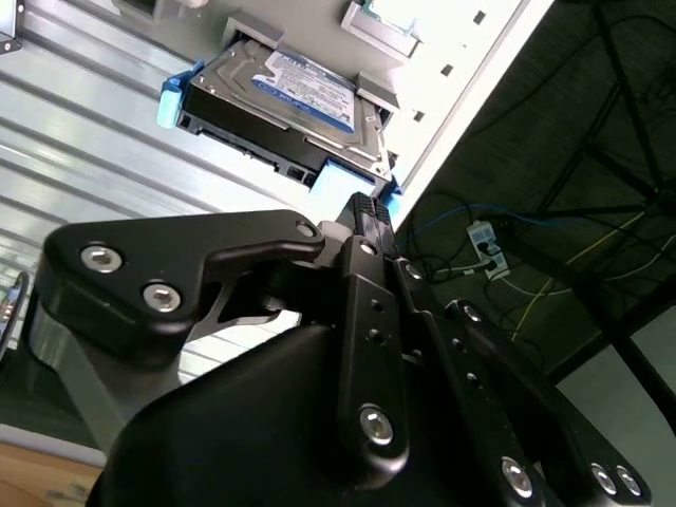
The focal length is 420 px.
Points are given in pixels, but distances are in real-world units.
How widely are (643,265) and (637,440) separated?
58.5 cm

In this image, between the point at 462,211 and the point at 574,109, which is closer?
the point at 574,109

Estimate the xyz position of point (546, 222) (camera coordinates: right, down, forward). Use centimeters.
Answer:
(66.6, -9.2, 131.8)

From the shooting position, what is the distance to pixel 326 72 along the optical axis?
294 mm

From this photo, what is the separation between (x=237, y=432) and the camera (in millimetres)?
61

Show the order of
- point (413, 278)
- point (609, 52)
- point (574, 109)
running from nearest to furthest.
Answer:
point (413, 278) < point (609, 52) < point (574, 109)

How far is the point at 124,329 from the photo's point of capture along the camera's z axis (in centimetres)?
6.6

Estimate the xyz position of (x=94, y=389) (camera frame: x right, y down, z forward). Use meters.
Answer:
(-0.039, 0.022, 0.066)

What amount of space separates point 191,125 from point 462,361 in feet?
0.513

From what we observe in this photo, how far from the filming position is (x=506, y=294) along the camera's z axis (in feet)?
4.865

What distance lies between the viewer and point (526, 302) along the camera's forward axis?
4.915ft

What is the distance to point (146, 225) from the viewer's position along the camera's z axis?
85 mm

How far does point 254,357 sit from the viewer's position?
0.076m

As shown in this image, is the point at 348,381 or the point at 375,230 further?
the point at 375,230

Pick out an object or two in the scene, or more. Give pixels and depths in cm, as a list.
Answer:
- disk (285, 100): 21.0 cm

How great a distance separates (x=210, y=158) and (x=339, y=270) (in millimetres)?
287

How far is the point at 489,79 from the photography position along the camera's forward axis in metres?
0.321

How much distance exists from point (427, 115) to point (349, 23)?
0.096m
